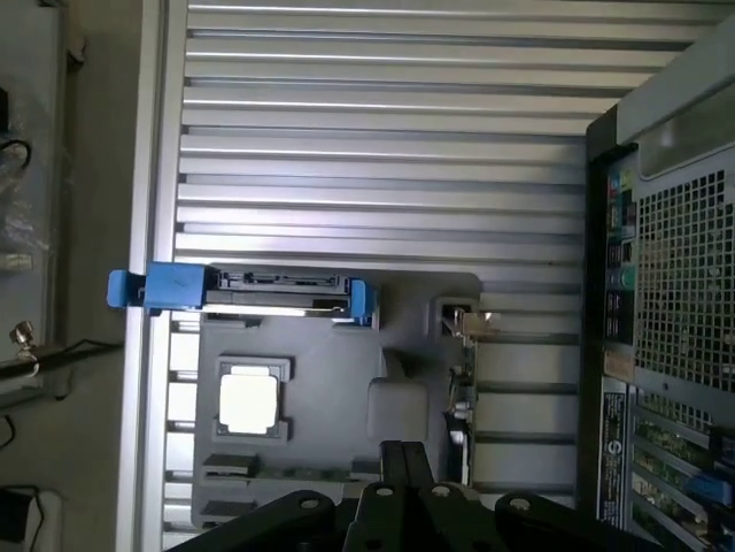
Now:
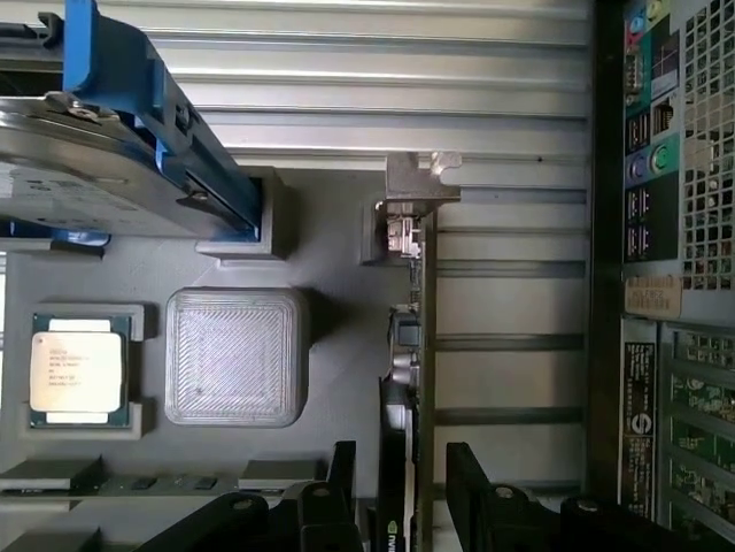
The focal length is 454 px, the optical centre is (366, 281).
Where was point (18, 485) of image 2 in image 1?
[216, 470]
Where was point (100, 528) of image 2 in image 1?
[255, 500]
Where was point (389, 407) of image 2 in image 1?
[452, 432]
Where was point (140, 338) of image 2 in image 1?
[287, 380]
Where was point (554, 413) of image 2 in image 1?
[556, 437]
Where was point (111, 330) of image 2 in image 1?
[270, 374]
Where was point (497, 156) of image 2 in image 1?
[521, 261]
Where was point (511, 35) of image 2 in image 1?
[532, 178]
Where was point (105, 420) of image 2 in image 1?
[264, 432]
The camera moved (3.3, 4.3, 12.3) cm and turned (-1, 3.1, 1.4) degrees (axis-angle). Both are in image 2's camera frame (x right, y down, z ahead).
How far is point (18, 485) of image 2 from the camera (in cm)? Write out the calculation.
In image 1: (216, 470)
Lens distortion: small
Without the rotation = (216, 470) rotated by (1, -3.1, -1.4) degrees = (194, 468)
Parallax in x = 194 − 18 = 176 px
Pixels from centre = 194 − 366 = -172 px
Depth = (focal length × move right − pixels from centre × move ahead) / parallax = (454 × 3.3 − (-172) × 12.3) / 176 = (1498.2 − (-2115.6)) / 176 = 3613.8 / 176 = 20.5 cm
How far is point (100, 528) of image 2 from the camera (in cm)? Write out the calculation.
In image 1: (255, 500)
Lens distortion: small
Without the rotation = (255, 500) rotated by (1, -3.1, -1.4) degrees = (235, 496)
Parallax in x = 235 − 100 = 135 px
Pixels from centre = 235 − 366 = -131 px
Depth = (focal length × move right − pixels from centre × move ahead) / parallax = (454 × 3.3 − (-131) × 12.3) / 135 = (1498.2 − (-1611.3)) / 135 = 3109.5 / 135 = 23.0 cm
